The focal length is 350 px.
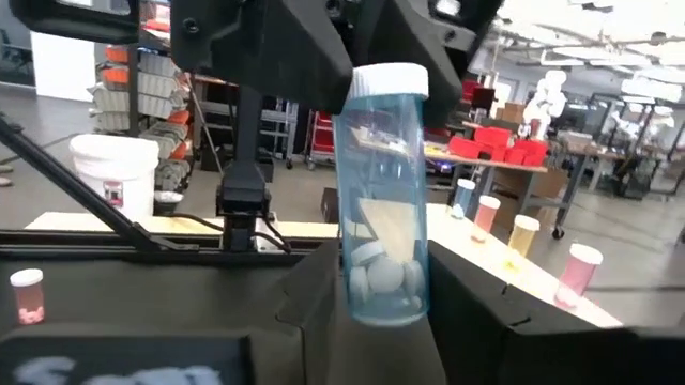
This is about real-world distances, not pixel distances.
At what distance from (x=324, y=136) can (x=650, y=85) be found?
4.802 meters

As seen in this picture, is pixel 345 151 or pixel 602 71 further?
pixel 602 71

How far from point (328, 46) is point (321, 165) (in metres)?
4.658

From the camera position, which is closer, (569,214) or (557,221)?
(557,221)

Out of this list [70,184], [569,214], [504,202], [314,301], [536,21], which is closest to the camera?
[314,301]

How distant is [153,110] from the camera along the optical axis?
2328 mm

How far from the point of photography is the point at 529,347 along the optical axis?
5.2cm

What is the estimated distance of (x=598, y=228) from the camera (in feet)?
13.571

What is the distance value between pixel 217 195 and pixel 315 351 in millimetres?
540

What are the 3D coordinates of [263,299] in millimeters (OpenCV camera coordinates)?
(-16, 20, 67)

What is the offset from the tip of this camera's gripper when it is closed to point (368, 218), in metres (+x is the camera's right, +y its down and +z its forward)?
(-0.004, -0.012, -0.021)

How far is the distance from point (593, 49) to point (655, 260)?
3.185m

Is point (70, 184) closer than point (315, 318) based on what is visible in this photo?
No

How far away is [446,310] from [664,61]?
6852 millimetres

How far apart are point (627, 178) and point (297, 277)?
273.87 inches

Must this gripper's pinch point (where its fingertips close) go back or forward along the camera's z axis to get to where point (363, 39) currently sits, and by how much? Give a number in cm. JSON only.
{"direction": "forward", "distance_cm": 3.2}

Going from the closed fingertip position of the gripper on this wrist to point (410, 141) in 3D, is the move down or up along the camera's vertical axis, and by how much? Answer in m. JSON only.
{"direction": "up", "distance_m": 0.031}

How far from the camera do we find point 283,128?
4265mm

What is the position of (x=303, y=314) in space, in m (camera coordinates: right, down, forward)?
(-0.007, 0.021, 0.061)

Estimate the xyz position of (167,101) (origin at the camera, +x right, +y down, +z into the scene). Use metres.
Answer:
(-1.204, -0.638, 2.341)

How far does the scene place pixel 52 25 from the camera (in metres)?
0.117

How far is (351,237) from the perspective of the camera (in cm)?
9.1

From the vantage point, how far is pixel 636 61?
16.118 ft

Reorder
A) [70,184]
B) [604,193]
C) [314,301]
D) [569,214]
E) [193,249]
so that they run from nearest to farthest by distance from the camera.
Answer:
[314,301], [70,184], [193,249], [569,214], [604,193]

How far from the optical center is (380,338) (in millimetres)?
481

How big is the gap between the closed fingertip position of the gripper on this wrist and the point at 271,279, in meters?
0.492

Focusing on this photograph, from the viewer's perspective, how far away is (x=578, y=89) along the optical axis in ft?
16.789
